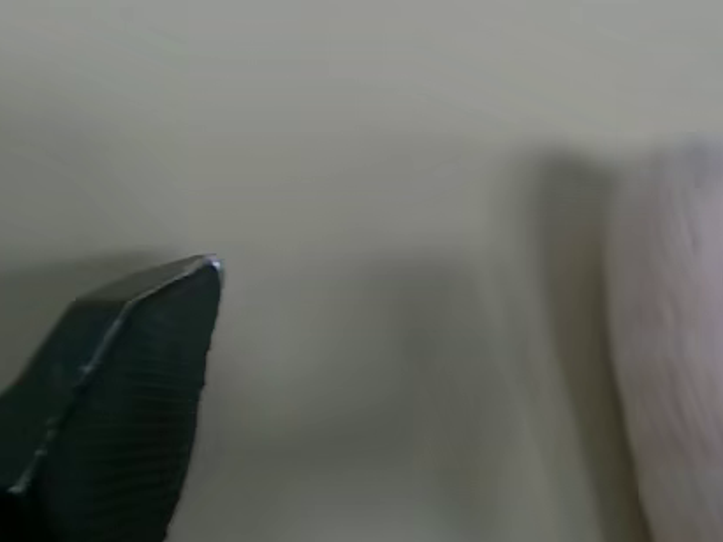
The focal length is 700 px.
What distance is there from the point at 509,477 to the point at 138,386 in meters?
0.07

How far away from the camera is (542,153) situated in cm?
16.2

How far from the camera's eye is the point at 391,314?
0.415 feet

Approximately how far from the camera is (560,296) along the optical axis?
5.66 inches

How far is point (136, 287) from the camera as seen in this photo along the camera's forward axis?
0.08 meters

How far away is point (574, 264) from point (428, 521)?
0.07 meters

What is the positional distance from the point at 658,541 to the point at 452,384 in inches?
1.84

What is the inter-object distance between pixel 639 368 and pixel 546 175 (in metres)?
0.05

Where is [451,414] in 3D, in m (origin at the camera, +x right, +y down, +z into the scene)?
(0.016, 0.025, 0.122)

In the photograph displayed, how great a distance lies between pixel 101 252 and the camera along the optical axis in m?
0.11

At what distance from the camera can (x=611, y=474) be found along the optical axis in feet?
0.42

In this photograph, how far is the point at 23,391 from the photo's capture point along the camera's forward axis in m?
0.07

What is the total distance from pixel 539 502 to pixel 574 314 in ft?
0.13

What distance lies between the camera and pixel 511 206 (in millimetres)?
151

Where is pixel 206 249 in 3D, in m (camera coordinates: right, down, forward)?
(-0.025, -0.004, 0.115)

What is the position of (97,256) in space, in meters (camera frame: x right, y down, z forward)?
(-0.039, -0.002, 0.108)

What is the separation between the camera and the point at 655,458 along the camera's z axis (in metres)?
0.13
